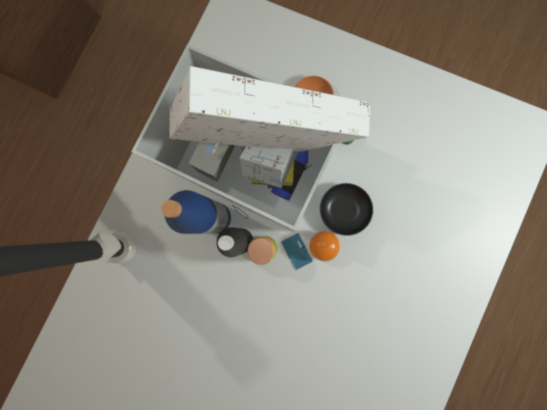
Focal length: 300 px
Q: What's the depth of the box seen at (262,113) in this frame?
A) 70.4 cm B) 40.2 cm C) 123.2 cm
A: B)
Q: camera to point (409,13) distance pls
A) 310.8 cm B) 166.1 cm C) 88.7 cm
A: B)
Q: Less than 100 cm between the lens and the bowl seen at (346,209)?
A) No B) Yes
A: B)
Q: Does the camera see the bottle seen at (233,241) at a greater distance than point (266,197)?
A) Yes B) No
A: B)
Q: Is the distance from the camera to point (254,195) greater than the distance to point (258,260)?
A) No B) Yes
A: B)
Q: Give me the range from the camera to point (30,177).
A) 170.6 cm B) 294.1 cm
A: A)
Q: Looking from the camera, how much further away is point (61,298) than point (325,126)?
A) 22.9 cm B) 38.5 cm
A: B)
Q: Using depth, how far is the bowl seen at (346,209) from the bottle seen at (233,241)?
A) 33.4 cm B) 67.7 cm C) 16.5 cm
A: A)
